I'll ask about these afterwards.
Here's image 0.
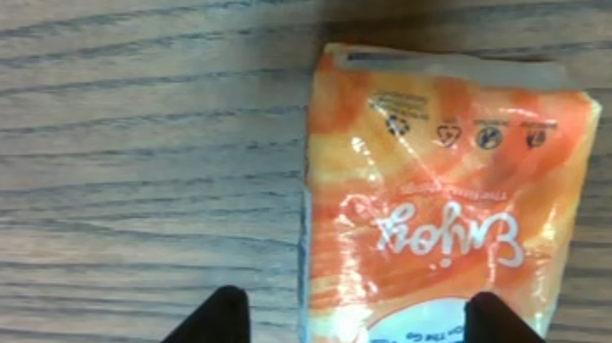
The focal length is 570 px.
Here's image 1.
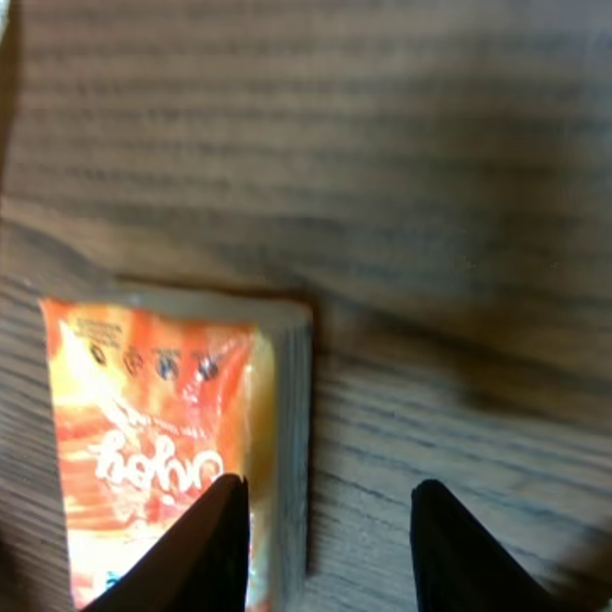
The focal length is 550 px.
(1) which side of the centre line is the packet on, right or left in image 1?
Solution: left
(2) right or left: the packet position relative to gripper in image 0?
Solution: right
